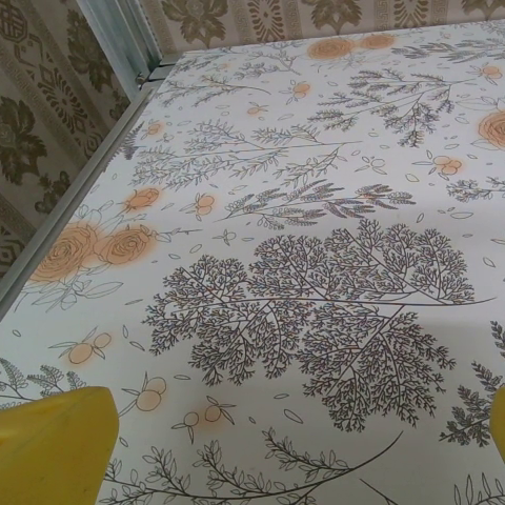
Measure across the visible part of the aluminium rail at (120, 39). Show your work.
Real size ≈ 5.3 cm
Opposite edges: (103, 49), (148, 25)
Apparent size = sqrt((148 - 103)^2 + (49 - 25)^2) = 51 px
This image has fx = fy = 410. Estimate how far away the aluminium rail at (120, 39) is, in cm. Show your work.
Depth = focal length * real size / apparent size = 410 * 5.3 / 51 = 42.6 cm
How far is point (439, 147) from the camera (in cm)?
24.9
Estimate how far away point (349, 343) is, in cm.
17.6
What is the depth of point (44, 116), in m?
0.345
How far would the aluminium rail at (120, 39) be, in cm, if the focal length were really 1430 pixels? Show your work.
Depth = focal length * real size / apparent size = 1430 * 5.3 / 51 = 148.6 cm
